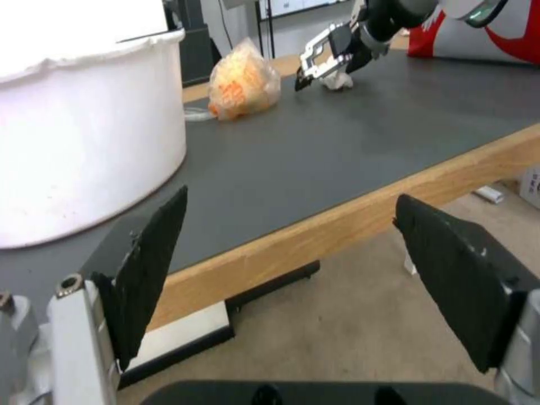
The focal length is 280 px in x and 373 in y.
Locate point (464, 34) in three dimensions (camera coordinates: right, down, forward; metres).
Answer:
(0.286, -0.185, 0.396)

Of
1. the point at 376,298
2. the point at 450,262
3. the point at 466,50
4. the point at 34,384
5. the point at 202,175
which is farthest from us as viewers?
the point at 376,298

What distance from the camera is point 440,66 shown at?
0.420 meters

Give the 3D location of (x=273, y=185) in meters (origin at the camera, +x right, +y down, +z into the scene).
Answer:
(0.004, -0.011, 0.221)

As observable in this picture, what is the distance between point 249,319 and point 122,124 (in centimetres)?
102.0

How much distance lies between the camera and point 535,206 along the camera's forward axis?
1371mm

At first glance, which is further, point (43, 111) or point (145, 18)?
point (145, 18)

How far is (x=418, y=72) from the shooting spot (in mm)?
412

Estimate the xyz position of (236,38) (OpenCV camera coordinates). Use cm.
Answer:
(-34.6, -133.9, 297.6)

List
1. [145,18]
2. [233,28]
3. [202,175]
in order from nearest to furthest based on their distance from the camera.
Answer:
[202,175] < [145,18] < [233,28]

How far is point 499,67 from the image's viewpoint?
37.3cm

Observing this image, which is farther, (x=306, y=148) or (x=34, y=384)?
(x=306, y=148)

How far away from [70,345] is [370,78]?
0.451 meters

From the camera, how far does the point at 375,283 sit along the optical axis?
45.88 inches

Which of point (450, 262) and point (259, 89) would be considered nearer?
point (450, 262)

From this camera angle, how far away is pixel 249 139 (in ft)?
0.990

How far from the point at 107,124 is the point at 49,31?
0.677m

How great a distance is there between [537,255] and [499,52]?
46.45 inches

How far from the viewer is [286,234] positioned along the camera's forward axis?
17.6cm

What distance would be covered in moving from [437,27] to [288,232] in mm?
418

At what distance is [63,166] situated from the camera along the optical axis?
0.179 meters

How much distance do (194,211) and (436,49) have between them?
452mm

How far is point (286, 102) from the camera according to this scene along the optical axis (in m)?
0.395
